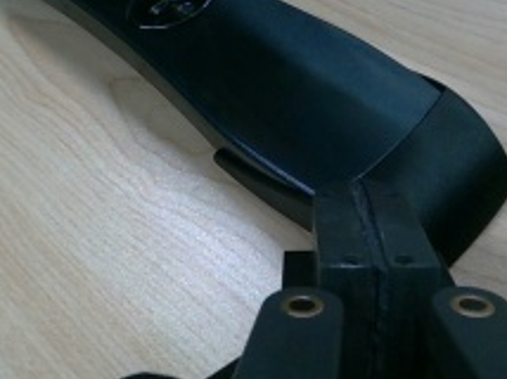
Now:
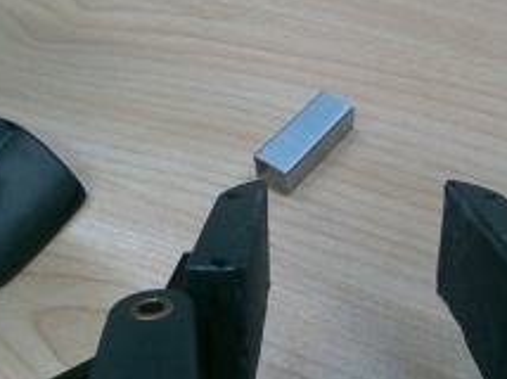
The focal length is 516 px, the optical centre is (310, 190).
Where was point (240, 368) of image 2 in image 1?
on the gripper
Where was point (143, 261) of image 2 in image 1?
out of view
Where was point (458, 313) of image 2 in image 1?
on the gripper
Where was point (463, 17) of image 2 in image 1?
out of view
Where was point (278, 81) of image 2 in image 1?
out of view
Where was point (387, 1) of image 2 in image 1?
out of view
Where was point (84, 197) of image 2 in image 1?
out of view
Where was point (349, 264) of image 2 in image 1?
out of view
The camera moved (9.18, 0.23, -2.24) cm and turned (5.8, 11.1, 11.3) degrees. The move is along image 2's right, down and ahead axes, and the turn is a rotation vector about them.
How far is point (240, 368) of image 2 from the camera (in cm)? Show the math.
Match in image 1: it moves with the camera, so can't triangulate
Estimated depth ≈ 7.6 cm
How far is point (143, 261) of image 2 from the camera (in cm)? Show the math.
Match in image 1: out of view, so can't triangulate
Estimated depth ≈ 14.1 cm
